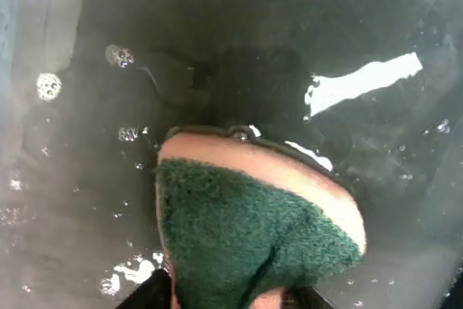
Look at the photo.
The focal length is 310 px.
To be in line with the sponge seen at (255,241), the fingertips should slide 0.9 cm right.
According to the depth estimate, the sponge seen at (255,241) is 8.5 cm from the camera.
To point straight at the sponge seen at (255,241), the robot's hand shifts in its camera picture up.
